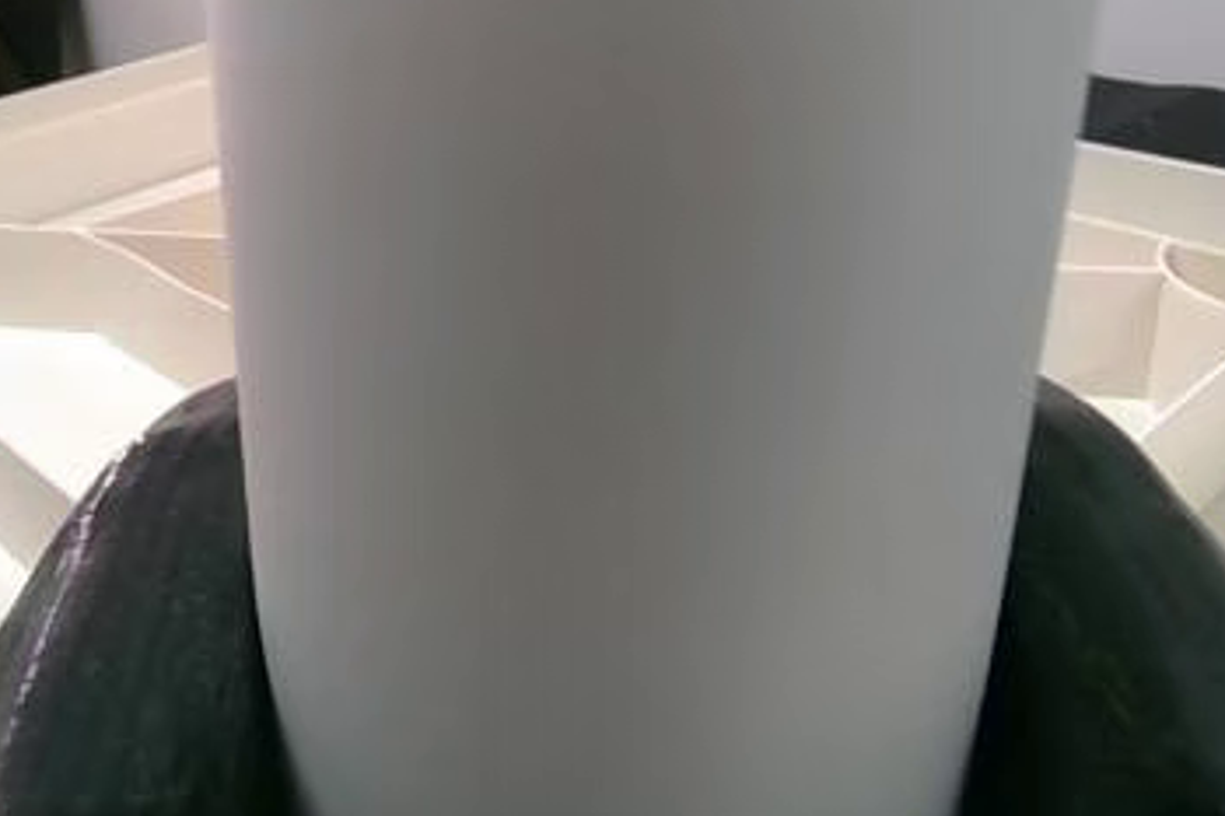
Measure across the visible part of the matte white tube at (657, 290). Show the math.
Physical size ≈ 3.3 cm
Edge pixels: (239, 290), (1044, 290)
Size in pixels = 1044 − 239 = 805 px
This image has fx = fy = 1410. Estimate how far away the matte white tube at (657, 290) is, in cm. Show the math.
Depth = focal length × physical size / size in pixels = 1410 × 3.3 / 805 = 5.8 cm
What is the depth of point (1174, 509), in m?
0.07
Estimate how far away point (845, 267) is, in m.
0.05
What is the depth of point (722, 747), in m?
0.06
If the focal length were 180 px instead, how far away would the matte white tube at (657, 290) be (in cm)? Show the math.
Depth = focal length × physical size / size in pixels = 180 × 3.3 / 805 = 0.7 cm
